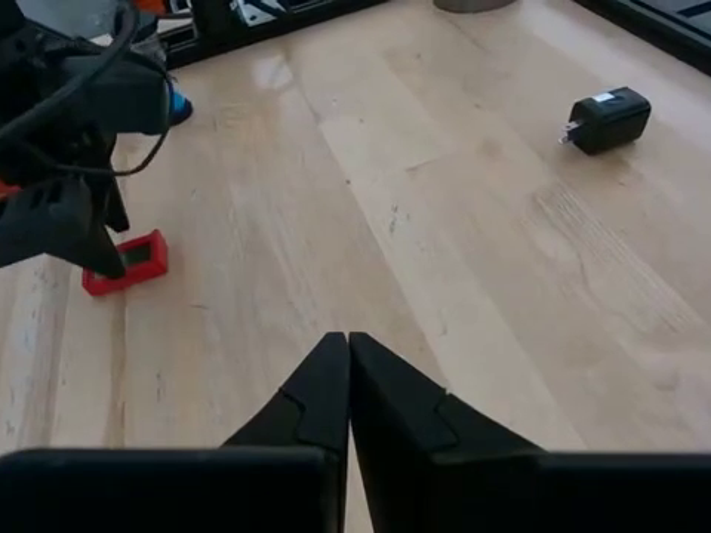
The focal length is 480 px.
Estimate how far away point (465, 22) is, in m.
0.515
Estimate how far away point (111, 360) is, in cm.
31.9
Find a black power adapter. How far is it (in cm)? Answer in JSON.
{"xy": [608, 123], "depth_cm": 33.0}
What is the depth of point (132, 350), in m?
0.321
